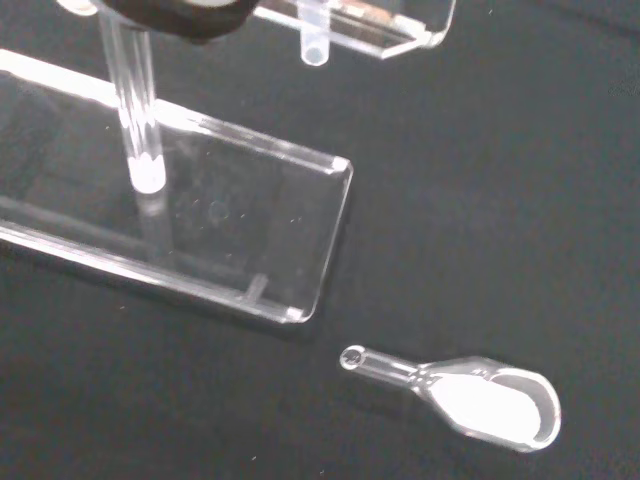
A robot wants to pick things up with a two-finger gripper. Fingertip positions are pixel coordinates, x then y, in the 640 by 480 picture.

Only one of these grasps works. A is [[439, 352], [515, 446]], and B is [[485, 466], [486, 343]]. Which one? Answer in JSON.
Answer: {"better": "B", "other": "slips"}

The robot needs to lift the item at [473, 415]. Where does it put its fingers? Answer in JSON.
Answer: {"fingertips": [[463, 454], [487, 346]]}

